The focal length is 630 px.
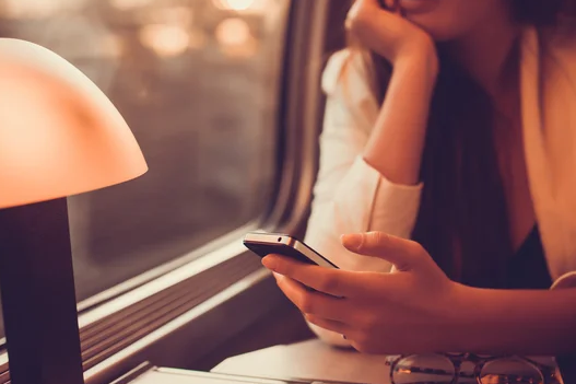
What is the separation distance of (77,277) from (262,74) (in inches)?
35.9

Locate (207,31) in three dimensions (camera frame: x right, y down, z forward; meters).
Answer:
(-0.20, -0.39, 1.54)

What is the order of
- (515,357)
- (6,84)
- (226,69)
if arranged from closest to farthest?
(6,84), (515,357), (226,69)

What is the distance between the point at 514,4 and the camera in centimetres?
114

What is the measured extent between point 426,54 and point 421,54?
11mm

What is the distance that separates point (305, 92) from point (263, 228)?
1.38 ft

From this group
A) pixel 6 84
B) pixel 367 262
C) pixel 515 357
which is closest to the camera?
pixel 6 84

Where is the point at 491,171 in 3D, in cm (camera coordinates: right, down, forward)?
(36, -4, 111)

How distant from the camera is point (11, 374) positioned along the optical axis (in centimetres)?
54

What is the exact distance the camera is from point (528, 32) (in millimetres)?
1091

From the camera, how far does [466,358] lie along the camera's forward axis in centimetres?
76

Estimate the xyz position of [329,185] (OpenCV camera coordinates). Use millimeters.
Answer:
(75, -12, 1138)

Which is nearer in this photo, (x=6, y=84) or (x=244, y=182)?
(x=6, y=84)

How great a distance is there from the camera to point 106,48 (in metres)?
1.18

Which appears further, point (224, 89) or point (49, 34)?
point (224, 89)

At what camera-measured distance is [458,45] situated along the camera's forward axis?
119cm

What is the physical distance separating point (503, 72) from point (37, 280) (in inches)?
37.3

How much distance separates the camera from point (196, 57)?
151cm

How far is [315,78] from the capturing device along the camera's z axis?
72.0 inches

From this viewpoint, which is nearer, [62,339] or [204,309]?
[62,339]

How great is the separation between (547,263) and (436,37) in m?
0.42

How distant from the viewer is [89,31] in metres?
1.13

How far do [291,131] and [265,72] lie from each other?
0.19m
